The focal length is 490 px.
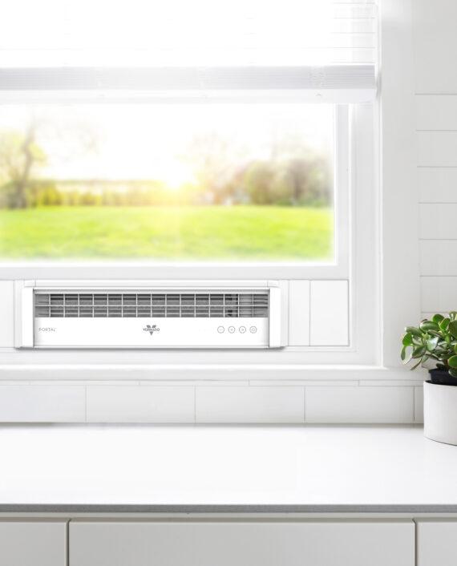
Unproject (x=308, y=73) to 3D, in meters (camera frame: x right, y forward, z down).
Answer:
(0.23, 1.43, -0.61)

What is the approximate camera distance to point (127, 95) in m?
1.45

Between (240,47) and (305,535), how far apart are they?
130cm

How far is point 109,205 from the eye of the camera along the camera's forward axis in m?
1.57

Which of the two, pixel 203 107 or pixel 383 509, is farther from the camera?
pixel 203 107

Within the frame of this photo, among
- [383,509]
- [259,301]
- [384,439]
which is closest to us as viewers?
[383,509]

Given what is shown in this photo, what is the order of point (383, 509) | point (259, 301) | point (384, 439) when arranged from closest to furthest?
point (383, 509) → point (384, 439) → point (259, 301)

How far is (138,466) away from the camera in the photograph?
1.06 metres

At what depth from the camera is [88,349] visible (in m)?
1.52

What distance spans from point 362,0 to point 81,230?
1.11m

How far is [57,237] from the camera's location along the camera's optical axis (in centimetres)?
157

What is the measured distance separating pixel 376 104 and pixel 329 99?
15cm

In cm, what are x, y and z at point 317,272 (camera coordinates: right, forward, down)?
(28, 154, -3)

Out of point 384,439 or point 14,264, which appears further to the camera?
point 14,264

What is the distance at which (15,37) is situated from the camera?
1464mm

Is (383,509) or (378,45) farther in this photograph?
(378,45)

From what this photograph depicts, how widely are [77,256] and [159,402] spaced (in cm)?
53

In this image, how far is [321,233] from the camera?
1.58m

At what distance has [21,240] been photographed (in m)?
1.58

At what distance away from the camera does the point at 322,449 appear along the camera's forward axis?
3.92ft

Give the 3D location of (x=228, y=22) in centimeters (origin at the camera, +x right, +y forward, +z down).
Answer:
(0, 146, -78)

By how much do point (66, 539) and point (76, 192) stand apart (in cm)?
104

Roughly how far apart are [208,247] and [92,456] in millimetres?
722
